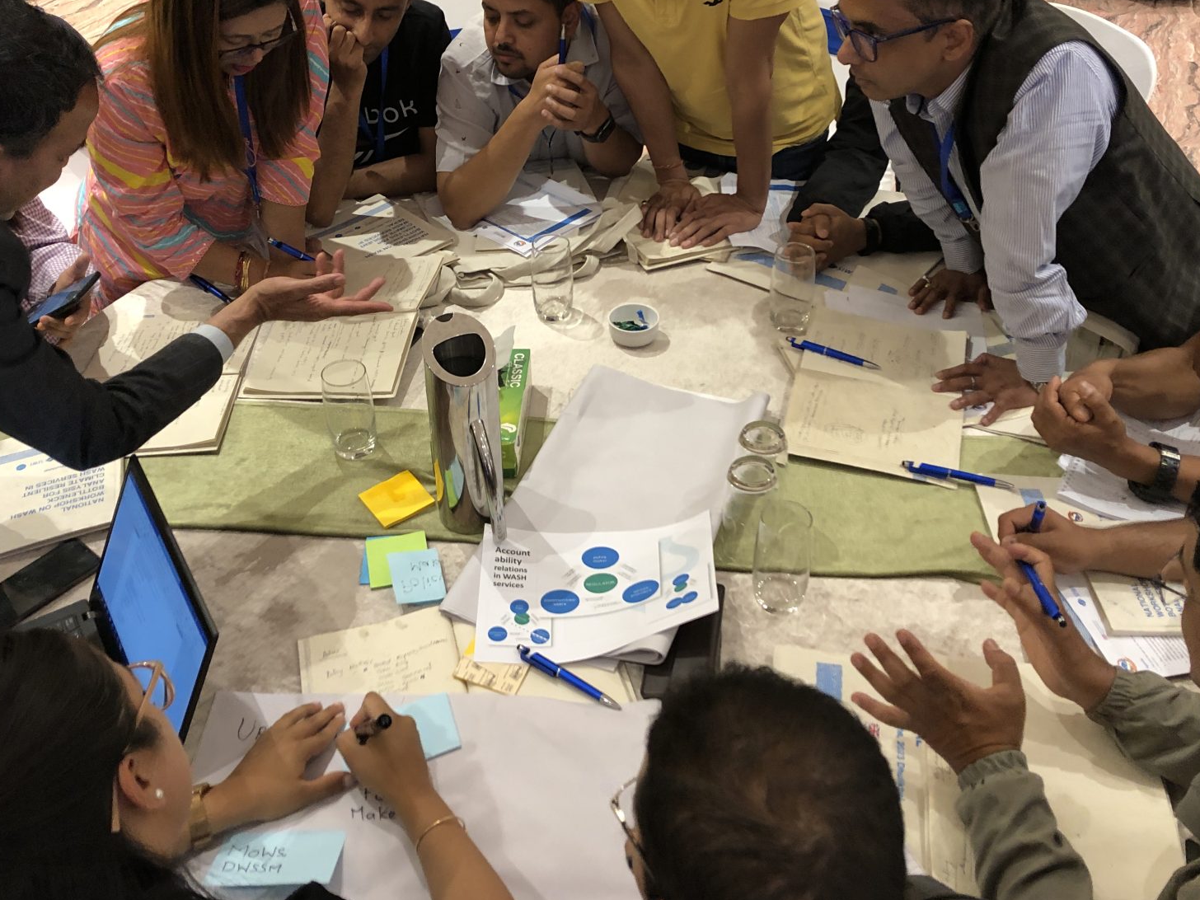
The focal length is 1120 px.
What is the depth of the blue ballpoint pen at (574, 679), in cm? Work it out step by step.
Edge pixels: (517, 651), (619, 705)
Physical size parallel to the image plane ~ 13.5 cm
Apparent size = sqrt((619 - 517)**2 + (705 - 651)**2) = 115 px
Distance = focal length * physical size / apparent size = 1120 * 13.5 / 115 = 131.5 cm
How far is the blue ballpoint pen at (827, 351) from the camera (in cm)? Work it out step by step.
Edge pixels: (787, 340), (878, 365)
Physical size parallel to the image plane ~ 15.4 cm
Apparent size = sqrt((878 - 787)**2 + (365 - 340)**2) = 94 px
Distance = focal length * physical size / apparent size = 1120 * 15.4 / 94 = 183.5 cm
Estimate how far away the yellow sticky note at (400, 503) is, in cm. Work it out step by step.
Edge pixels: (370, 512), (421, 484)
Physical size parallel to the image plane ~ 8.3 cm
Apparent size = sqrt((421 - 370)**2 + (512 - 484)**2) = 58 px
Distance = focal length * physical size / apparent size = 1120 * 8.3 / 58 = 160.3 cm
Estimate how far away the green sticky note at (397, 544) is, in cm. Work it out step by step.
Edge pixels: (365, 547), (427, 547)
Physical size parallel to the image plane ~ 8.4 cm
Apparent size = 427 - 365 = 62 px
Distance = focal length * physical size / apparent size = 1120 * 8.4 / 62 = 151.7 cm
